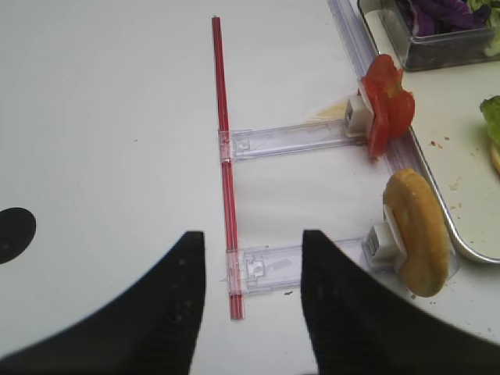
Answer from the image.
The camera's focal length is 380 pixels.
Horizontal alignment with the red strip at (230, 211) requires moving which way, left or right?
left
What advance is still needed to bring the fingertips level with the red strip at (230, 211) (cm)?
22.5 centimeters
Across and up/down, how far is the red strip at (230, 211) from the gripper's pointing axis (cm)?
left by 1.8 centimeters and down by 10.1 centimeters
